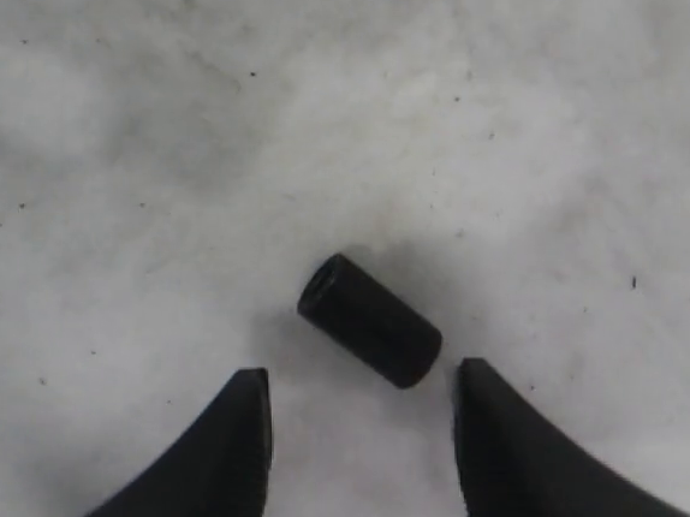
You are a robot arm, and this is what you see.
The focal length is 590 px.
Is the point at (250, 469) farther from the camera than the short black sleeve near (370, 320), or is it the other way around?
the short black sleeve near (370, 320)
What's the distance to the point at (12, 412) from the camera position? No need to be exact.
roughly 18 cm
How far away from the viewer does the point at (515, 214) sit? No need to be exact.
roughly 16 cm
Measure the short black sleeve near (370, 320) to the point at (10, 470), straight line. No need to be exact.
roughly 12 cm
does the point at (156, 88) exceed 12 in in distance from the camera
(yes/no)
no
